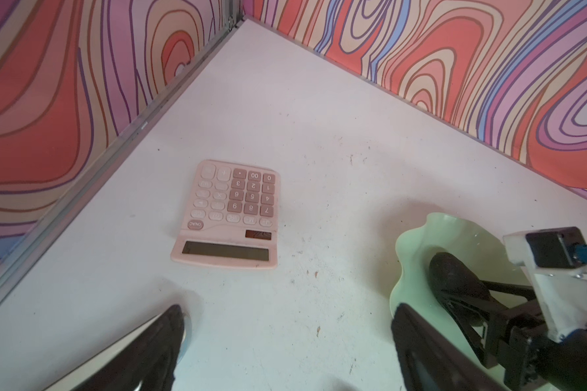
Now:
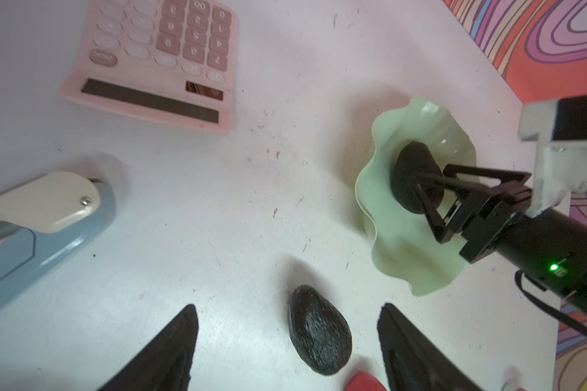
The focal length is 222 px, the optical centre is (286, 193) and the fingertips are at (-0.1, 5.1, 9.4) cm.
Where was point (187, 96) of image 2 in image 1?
[246, 242]
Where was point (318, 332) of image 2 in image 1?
out of view
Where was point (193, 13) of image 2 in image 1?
[250, 182]
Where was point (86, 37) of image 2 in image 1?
[186, 213]
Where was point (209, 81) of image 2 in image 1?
[261, 227]
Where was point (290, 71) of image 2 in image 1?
[320, 203]
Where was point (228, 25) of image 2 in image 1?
[273, 184]
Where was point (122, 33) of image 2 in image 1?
[207, 206]
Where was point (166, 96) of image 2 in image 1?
[232, 244]
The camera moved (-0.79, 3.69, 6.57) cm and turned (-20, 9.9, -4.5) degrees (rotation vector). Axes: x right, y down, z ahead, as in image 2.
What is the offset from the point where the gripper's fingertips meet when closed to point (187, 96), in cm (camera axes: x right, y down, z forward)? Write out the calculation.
In image 1: (246, 242)
Lens distortion: small, but non-square pixels can throw off triangulation
Estimated depth ≈ 20.0 cm
Right of the camera ≈ -9.0 cm
Down from the camera ≈ -8.1 cm
From the fingertips = (right, down, depth) − fingertips = (-9.0, -8.1, 20.0) − (-0.1, 5.1, 9.4) = (-8.9, -13.2, 10.6) cm
Would the fingertips close on that exact spot? no
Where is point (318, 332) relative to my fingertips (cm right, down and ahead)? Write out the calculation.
In image 1: out of view, so can't triangulate
Estimated depth ≈ 22.0 cm
Right of the camera ≈ 3.2 cm
Down from the camera ≈ 12.9 cm
From the fingertips = (right, down, depth) − fingertips = (3.2, 12.9, 22.0) − (-0.1, 5.1, 9.4) = (3.3, 7.8, 12.6) cm
Would the fingertips close on that exact spot? no
